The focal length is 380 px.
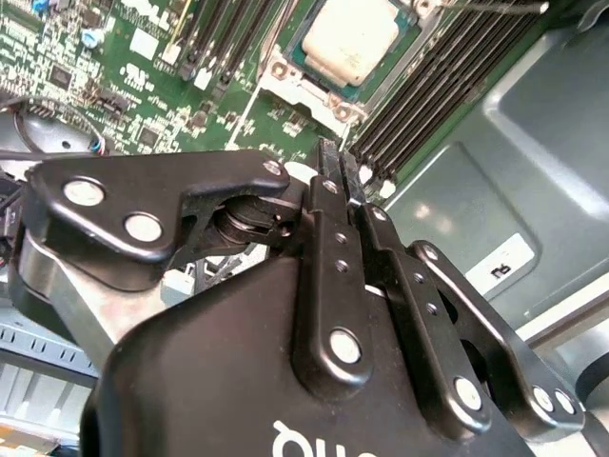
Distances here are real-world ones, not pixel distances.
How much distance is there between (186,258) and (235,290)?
3.3 centimetres

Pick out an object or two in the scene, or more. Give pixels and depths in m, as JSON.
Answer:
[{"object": "green motherboard", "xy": [125, 86], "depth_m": 0.233}, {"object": "cpu", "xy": [349, 39], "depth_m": 0.210}]

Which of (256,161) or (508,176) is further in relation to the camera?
(508,176)

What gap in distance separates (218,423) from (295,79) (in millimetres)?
209

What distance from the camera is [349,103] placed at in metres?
0.235

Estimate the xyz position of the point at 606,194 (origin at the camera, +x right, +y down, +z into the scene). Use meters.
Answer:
(0.121, -0.013, 0.148)

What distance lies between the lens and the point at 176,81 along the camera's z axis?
23.2cm

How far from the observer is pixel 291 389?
63 mm

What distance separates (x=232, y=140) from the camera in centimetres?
25.6

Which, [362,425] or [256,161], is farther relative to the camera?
[256,161]

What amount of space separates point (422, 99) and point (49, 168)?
218mm

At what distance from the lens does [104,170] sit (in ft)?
0.255

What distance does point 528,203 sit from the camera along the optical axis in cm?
17.5

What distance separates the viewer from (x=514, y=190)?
7.31 inches

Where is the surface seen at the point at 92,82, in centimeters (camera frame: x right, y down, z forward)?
(-12.9, -8.9, 23.0)

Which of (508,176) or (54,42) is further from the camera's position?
(54,42)

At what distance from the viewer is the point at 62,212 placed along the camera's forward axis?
0.065m

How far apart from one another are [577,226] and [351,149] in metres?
0.141
